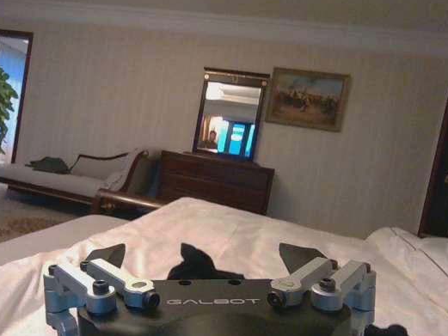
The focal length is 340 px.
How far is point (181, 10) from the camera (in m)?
3.847
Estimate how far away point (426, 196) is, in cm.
337.2
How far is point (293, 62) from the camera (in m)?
3.670
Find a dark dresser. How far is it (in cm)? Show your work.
Location: (237, 185)
Endpoints: (160, 174), (270, 189)
Size in pixels = √((270 − 160)² + (189 − 174)²) = 111 px
True size ≈ 110.6 cm
Depth = focal length × true size / size in pixels = 340 × 110.6 / 111 = 338.8 cm
